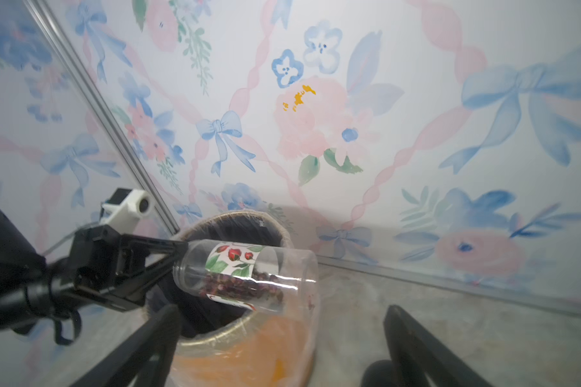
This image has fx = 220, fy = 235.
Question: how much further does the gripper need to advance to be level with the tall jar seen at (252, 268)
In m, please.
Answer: approx. 0.114 m

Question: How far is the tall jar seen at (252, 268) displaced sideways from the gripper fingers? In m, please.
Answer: left: 0.036 m

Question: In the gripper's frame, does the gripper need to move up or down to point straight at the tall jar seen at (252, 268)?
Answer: down

